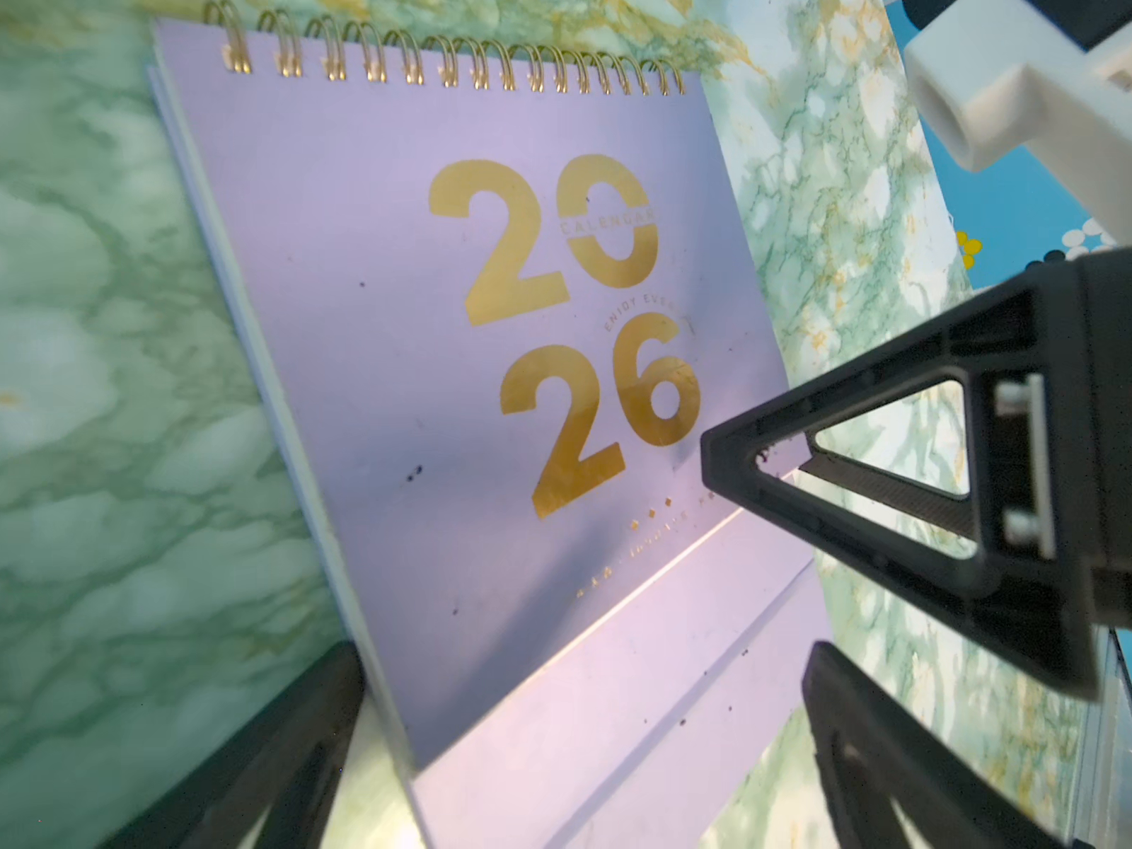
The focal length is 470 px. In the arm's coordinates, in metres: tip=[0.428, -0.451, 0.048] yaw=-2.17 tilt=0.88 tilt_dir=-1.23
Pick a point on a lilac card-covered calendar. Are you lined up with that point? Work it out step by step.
Lilac card-covered calendar: pixel (473, 228)
Going straight down, the gripper lands at: (536, 649)
Gap right in the image: about -0.021 m
Gap up in the image: about 0.089 m
Image right, in the arm's axes = (cos(yaw), sin(yaw)) = (cos(-2.17), sin(-2.17)) = (-0.564, -0.826)
Image up, in the arm's axes = (-sin(yaw), cos(yaw)) = (0.826, -0.564)
Move = gap right * image right + gap up * image up = -0.021 * (-0.564, -0.826) + 0.089 * (0.826, -0.564) = (0.085, -0.033) m
Target = tip + move = (0.428, -0.451) + (0.085, -0.033) = (0.513, -0.484) m
Length of the move = sqrt(0.085^2 + (-0.033)^2) = 0.091 m
Lined up (within 0.02 m)? 0.091 >= 0.02, so no
